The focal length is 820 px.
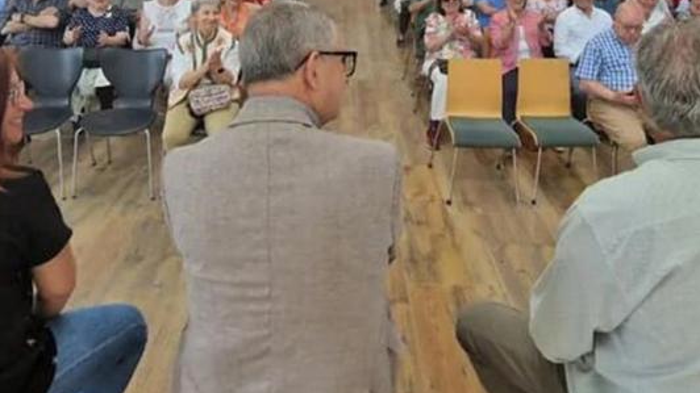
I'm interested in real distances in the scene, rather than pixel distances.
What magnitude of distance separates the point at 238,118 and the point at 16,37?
454cm

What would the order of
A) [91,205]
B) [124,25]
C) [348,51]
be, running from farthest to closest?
1. [124,25]
2. [91,205]
3. [348,51]

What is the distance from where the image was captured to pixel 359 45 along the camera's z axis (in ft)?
31.0

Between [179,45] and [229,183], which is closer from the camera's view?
[229,183]

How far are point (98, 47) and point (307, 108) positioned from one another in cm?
408

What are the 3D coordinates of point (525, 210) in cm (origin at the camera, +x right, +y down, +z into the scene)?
(100, 8, 462)

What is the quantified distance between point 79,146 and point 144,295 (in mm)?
2341

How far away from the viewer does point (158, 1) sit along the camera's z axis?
18.6 feet

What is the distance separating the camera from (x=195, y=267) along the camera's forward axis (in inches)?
59.6

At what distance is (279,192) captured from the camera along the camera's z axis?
1445 millimetres

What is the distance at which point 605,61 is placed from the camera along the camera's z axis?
4.68 m

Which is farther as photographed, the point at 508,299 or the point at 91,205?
the point at 91,205

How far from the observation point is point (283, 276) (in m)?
1.47

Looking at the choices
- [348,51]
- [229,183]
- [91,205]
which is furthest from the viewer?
[91,205]

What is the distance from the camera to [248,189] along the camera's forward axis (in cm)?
145

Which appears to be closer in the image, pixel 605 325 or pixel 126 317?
pixel 605 325

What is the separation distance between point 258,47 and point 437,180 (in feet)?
11.7

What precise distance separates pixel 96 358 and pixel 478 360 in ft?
2.98

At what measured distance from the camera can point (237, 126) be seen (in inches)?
59.5

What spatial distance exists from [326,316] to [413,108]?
5366 mm

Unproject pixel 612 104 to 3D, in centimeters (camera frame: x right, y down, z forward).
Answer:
(152, -53, 469)

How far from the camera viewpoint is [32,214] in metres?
1.62

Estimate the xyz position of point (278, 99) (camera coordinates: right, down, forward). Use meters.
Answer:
(-0.14, -0.18, 1.55)
